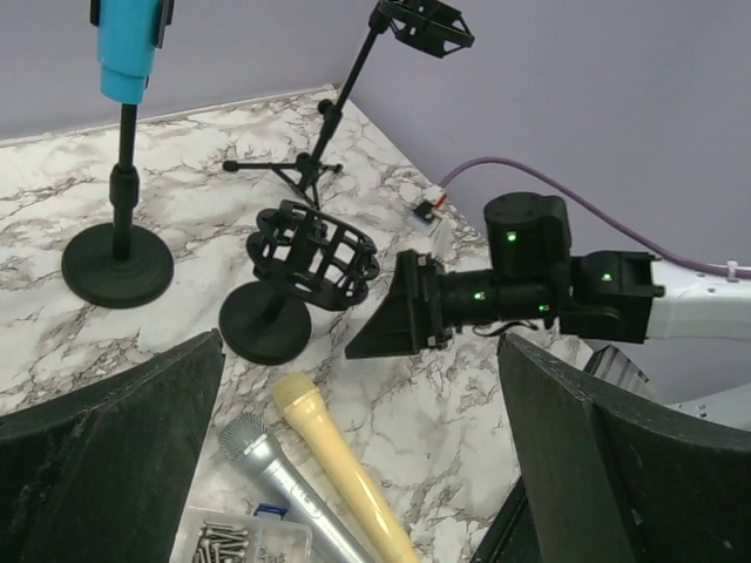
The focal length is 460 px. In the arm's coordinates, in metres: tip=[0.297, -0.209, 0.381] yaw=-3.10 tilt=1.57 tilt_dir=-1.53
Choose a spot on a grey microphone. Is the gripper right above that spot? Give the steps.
Grey microphone: at (251, 446)
Spot straight below the gripper: (195, 543)
Gap right in the image ≈ 0.026 m
Gap up in the image ≈ 0.077 m
Image right, in the arm's axes = (cos(yaw), sin(yaw)) = (cos(-3.10), sin(-3.10)) = (-0.999, -0.042)
Image up, in the arm's axes = (-sin(yaw), cos(yaw)) = (0.042, -0.999)
Move = gap right * image right + gap up * image up = 0.026 * (-0.999, -0.042) + 0.077 * (0.042, -0.999) = (-0.023, -0.078) m
New position = tip + move = (0.297, -0.209) + (-0.023, -0.078) = (0.274, -0.287) m
Length of the move = sqrt((-0.023)^2 + (-0.078)^2) = 0.081 m
Lined up (within 0.02 m)? 0.081 >= 0.02, so no
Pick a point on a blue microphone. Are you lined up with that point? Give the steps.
Blue microphone: at (132, 26)
Spot straight below the gripper: (195, 543)
Gap right in the image ≈ -0.135 m
Gap up in the image ≈ 0.215 m
Image right, in the arm's axes = (cos(yaw), sin(yaw)) = (cos(-3.10), sin(-3.10)) = (-0.999, -0.042)
Image up, in the arm's axes = (-sin(yaw), cos(yaw)) = (0.042, -0.999)
Move = gap right * image right + gap up * image up = -0.135 * (-0.999, -0.042) + 0.215 * (0.042, -0.999) = (0.144, -0.209) m
New position = tip + move = (0.297, -0.209) + (0.144, -0.209) = (0.441, -0.418) m
Length of the move = sqrt(0.144^2 + (-0.209)^2) = 0.254 m
Lined up (within 0.02 m)? 0.254 >= 0.02, so no
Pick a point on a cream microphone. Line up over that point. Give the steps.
Cream microphone: at (298, 399)
Spot straight below the gripper: (195, 543)
Gap right in the image ≈ 0.065 m
Gap up in the image ≈ 0.131 m
Image right, in the arm's axes = (cos(yaw), sin(yaw)) = (cos(-3.10), sin(-3.10)) = (-0.999, -0.042)
Image up, in the arm's axes = (-sin(yaw), cos(yaw)) = (0.042, -0.999)
Move = gap right * image right + gap up * image up = 0.065 * (-0.999, -0.042) + 0.131 * (0.042, -0.999) = (-0.059, -0.134) m
New position = tip + move = (0.297, -0.209) + (-0.059, -0.134) = (0.238, -0.343) m
Length of the move = sqrt((-0.059)^2 + (-0.134)^2) = 0.146 m
Lined up already (within 0.02 m)? 0.146 >= 0.02, so no
